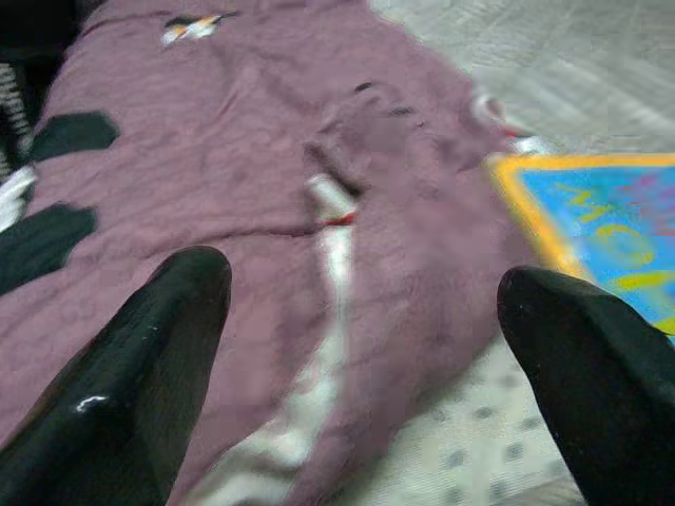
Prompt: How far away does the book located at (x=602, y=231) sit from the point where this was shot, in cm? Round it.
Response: Its depth is about 25 centimetres.

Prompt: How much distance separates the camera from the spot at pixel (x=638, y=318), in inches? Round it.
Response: Its depth is about 3 inches.

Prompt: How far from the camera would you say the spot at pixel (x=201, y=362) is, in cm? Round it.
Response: About 8 centimetres.

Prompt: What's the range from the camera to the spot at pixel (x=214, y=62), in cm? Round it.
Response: Its depth is about 49 centimetres.

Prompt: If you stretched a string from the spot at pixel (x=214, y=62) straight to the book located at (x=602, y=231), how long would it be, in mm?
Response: Straight line: 432 millimetres.

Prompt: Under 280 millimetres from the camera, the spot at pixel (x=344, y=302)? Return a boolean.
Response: true

